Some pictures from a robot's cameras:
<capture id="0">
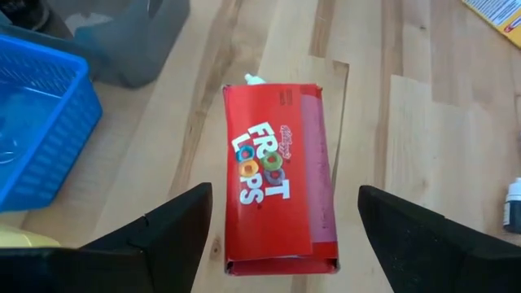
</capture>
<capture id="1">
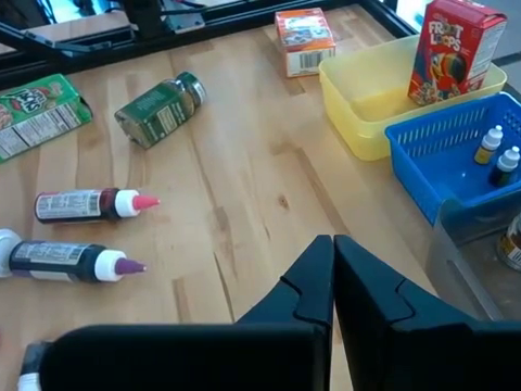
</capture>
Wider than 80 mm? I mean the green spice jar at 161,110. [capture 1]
No
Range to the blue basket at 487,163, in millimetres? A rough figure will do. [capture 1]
394 mm
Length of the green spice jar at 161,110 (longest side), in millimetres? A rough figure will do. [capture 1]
112 mm
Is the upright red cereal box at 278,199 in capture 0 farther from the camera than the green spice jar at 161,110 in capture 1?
No
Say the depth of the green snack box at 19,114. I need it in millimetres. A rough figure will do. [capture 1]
429 mm
